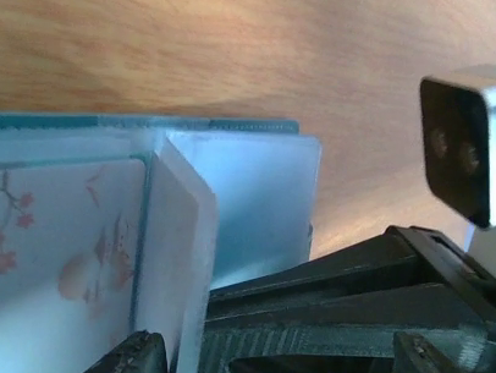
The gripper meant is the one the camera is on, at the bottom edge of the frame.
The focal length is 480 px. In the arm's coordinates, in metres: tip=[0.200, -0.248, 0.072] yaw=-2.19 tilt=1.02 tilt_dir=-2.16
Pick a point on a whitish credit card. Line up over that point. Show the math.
Whitish credit card: pixel (34, 278)
Where the gripper would land: (176, 311)
Error right in the picture ≈ -0.018 m
Error up in the picture ≈ 0.009 m
Picture right, in the arm's axes = (cos(yaw), sin(yaw)) = (cos(-2.19), sin(-2.19)) = (-0.580, -0.814)
Picture up, in the arm's axes = (-sin(yaw), cos(yaw)) = (0.814, -0.580)
Move = error right · picture right + error up · picture up = -0.018 · (-0.580, -0.814) + 0.009 · (0.814, -0.580) = (0.018, 0.009) m
Target = tip + move = (0.200, -0.248) + (0.018, 0.009) = (0.218, -0.239) m
Length of the move = √(0.018² + 0.009²) = 0.02012 m
Lined up to begin with (within 0.02 m)? 0.02012 ≥ 0.02, so no
